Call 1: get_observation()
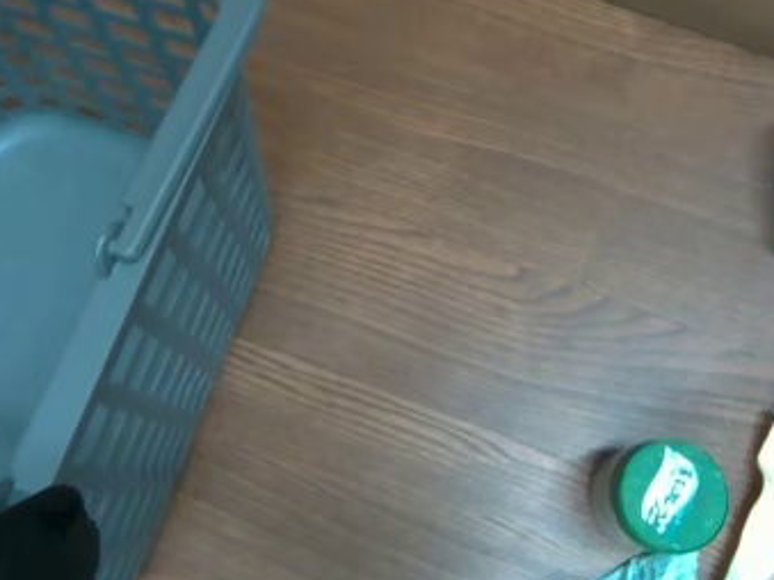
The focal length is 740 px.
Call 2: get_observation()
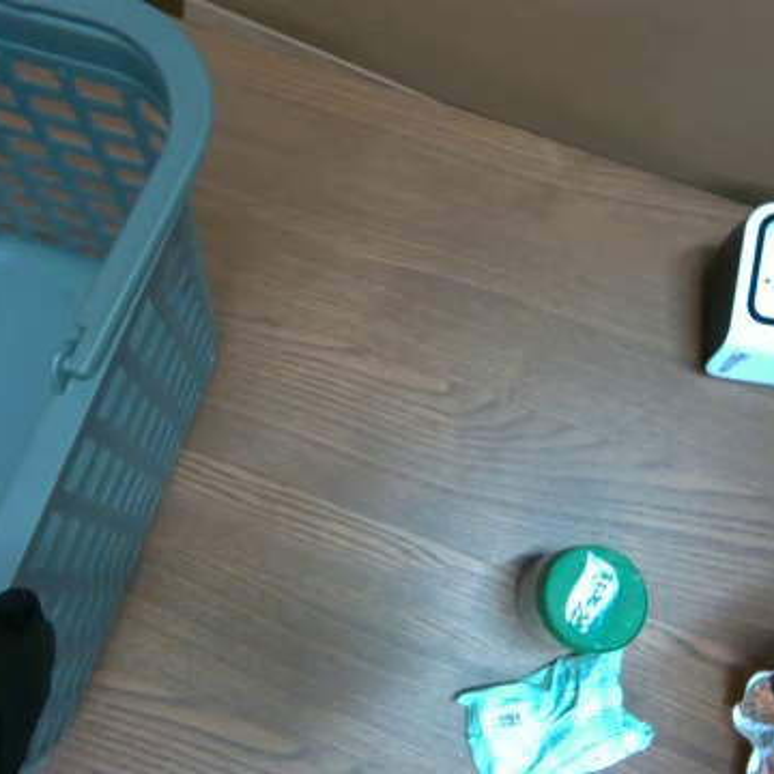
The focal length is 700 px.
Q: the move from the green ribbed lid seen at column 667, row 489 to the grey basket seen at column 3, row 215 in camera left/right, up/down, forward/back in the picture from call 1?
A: 45.3 cm to the left, then 16.9 cm up, then 9.8 cm forward
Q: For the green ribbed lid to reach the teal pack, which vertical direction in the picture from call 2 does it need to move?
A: Down
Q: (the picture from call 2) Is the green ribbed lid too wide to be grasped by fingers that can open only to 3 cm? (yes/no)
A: Yes
